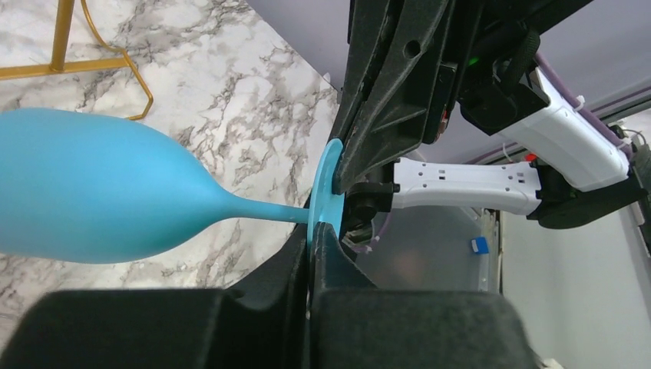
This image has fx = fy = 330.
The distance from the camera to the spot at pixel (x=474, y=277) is 0.804 m.
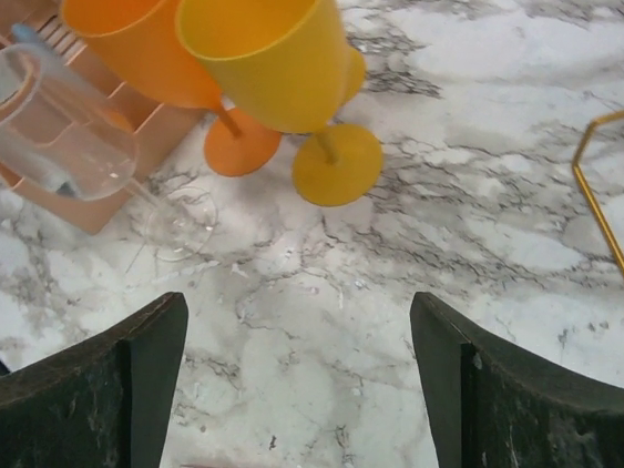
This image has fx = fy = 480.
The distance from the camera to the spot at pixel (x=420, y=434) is 0.289 m.
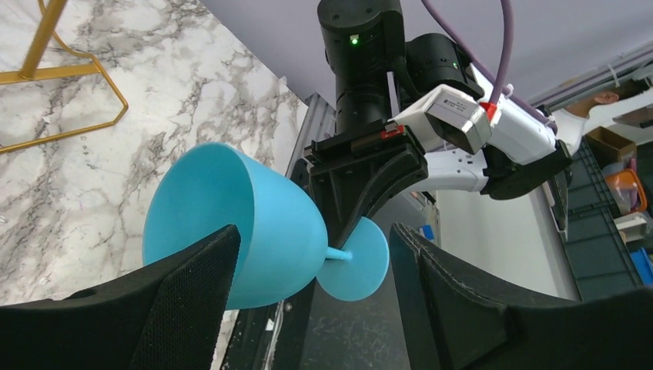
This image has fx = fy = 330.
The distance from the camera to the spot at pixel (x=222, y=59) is 0.608 m.
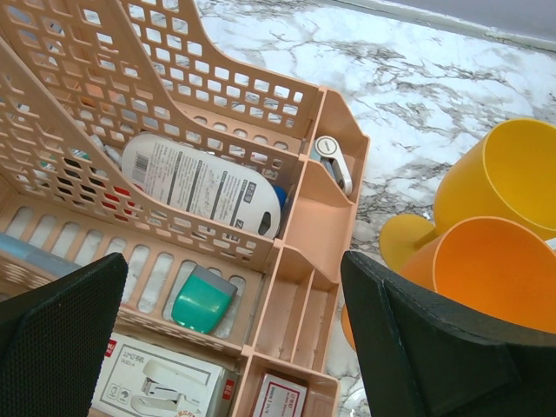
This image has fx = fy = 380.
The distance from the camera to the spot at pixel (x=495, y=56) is 0.553 m.
